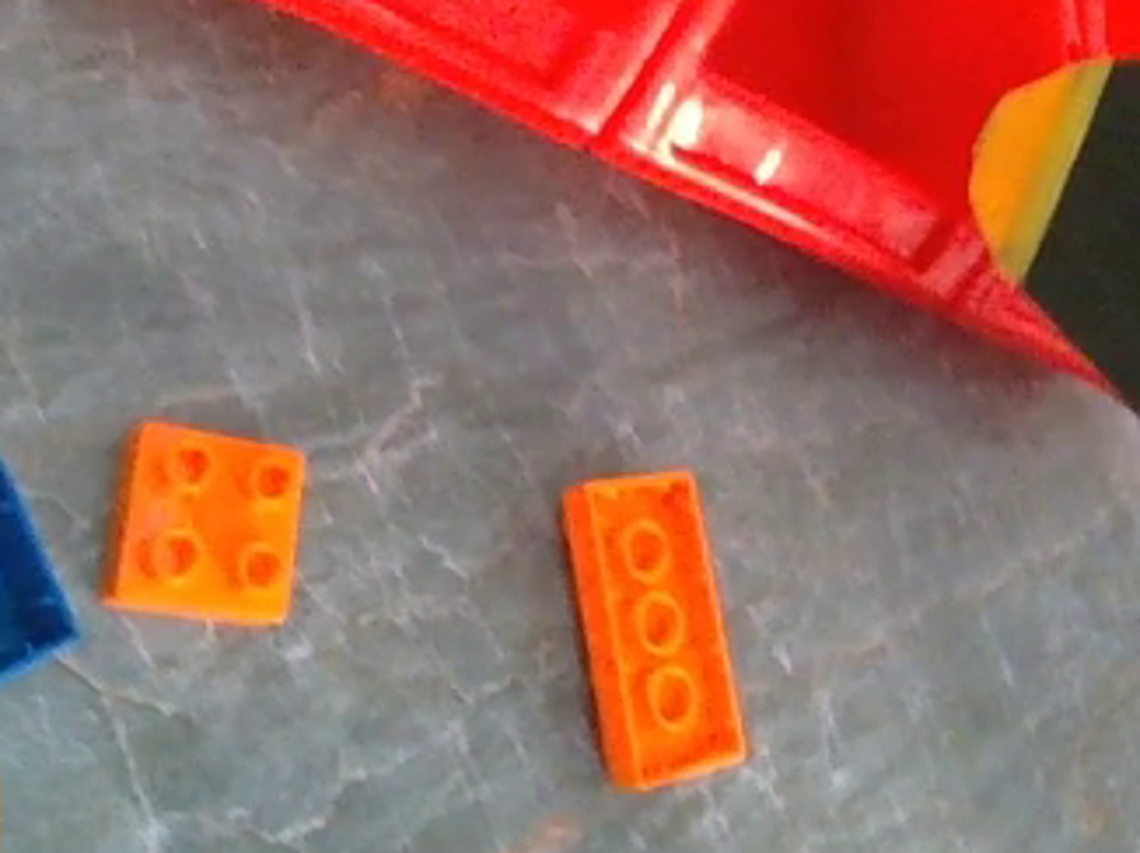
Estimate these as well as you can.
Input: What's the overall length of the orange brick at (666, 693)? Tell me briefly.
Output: 65 millimeters.
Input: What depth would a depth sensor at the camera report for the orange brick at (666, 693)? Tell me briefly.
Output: Depth: 302 millimeters.
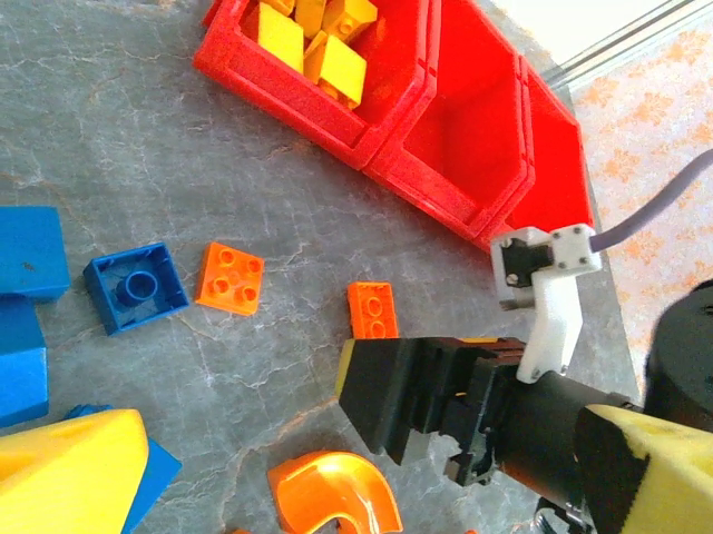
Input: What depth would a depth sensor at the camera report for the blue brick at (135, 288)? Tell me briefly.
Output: Depth: 193 millimeters.
